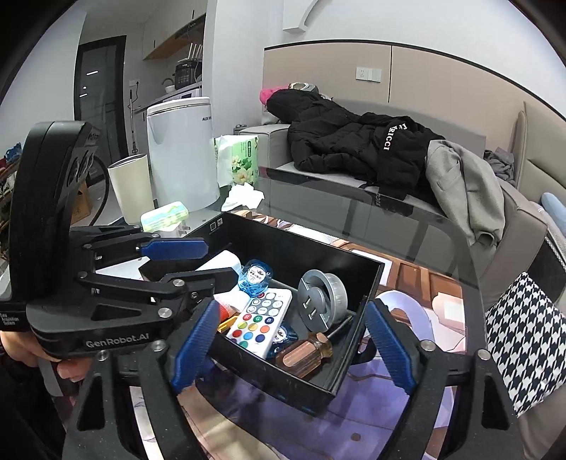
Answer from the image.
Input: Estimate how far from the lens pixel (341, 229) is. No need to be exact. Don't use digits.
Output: three hundred fifty-nine millimetres
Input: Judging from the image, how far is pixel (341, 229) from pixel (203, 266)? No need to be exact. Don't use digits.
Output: two hundred thirty-six millimetres
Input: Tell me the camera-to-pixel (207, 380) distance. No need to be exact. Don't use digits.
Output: one hundred forty-nine millimetres
